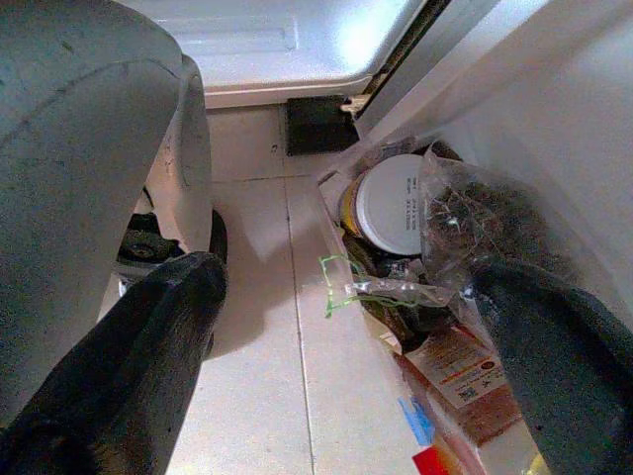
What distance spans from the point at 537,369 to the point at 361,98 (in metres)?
0.45

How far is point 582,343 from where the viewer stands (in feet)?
0.22

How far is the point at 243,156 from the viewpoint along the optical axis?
590 millimetres

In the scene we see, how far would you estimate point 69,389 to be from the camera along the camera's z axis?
0.06 metres

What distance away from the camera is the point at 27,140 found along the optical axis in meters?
0.09

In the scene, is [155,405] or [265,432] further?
[265,432]

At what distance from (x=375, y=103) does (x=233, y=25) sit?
16.4 centimetres

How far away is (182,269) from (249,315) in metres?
0.49

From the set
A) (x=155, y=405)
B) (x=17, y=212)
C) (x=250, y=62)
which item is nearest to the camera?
(x=155, y=405)

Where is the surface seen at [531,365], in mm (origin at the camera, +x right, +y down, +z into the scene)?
(43, 27, 80)

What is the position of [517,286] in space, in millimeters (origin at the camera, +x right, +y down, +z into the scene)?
(42, 11, 84)

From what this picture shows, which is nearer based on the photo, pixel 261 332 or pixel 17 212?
pixel 17 212

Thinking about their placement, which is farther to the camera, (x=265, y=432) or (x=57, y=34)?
(x=265, y=432)

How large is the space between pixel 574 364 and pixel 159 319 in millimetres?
71

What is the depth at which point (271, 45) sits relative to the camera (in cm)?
41.1

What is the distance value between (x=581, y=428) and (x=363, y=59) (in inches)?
16.16

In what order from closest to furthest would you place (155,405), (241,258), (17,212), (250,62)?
(155,405), (17,212), (250,62), (241,258)

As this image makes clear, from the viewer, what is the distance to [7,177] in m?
0.09

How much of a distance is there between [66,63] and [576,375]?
0.14 meters

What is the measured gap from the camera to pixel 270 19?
0.40 metres

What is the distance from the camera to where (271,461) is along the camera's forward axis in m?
0.52

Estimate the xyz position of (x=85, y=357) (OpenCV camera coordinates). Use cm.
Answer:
(-3.6, 1.9, 6.2)

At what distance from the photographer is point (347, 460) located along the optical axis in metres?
0.52
